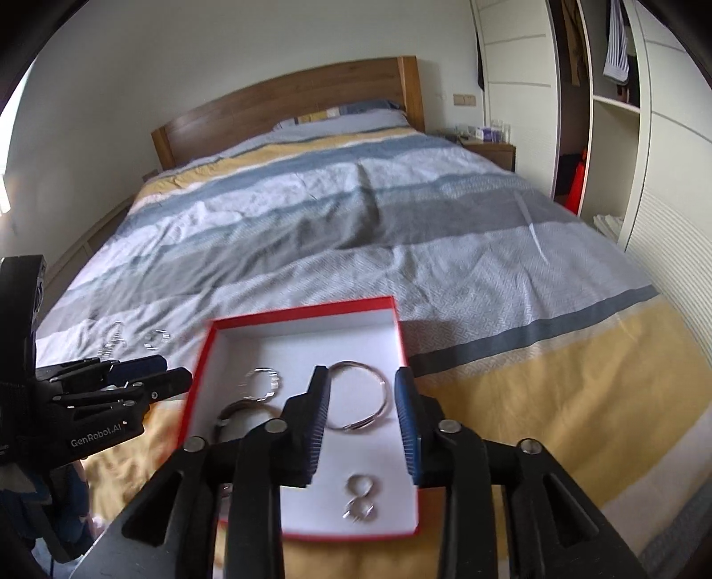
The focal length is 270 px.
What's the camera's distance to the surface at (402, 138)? 0.999 metres
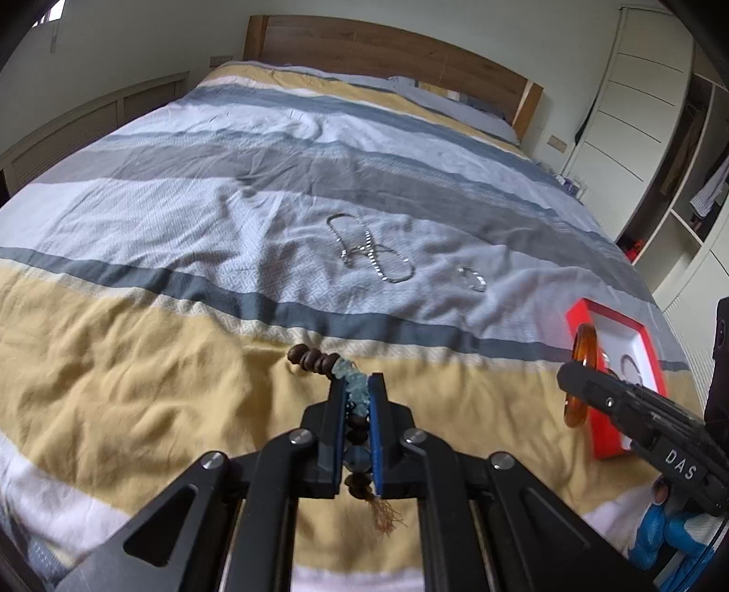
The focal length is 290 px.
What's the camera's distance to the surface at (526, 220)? 0.494 metres
